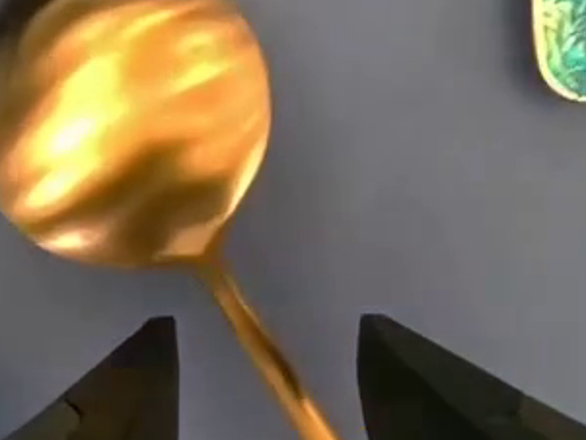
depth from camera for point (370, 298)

124 mm

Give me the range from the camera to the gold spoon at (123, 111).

91 mm

